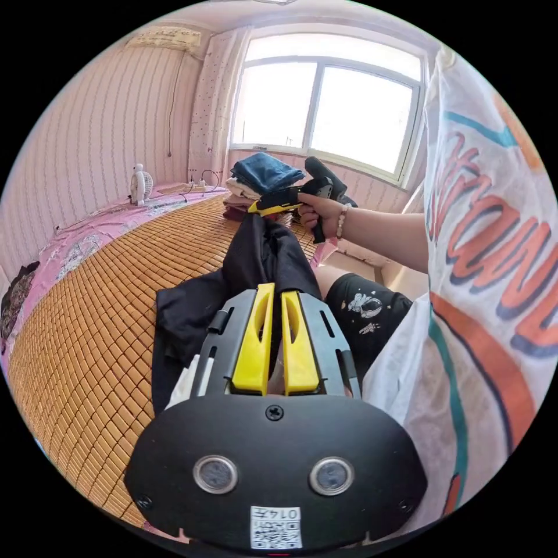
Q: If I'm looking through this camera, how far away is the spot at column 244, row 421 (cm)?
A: 4.2 cm.
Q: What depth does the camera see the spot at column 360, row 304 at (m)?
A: 0.294 m.
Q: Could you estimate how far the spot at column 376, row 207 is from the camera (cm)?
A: 134.4 cm.
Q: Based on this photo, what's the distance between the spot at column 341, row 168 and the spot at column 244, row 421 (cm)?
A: 179.1 cm.
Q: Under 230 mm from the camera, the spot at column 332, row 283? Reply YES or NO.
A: NO.
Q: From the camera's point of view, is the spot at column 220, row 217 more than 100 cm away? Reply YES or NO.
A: NO.
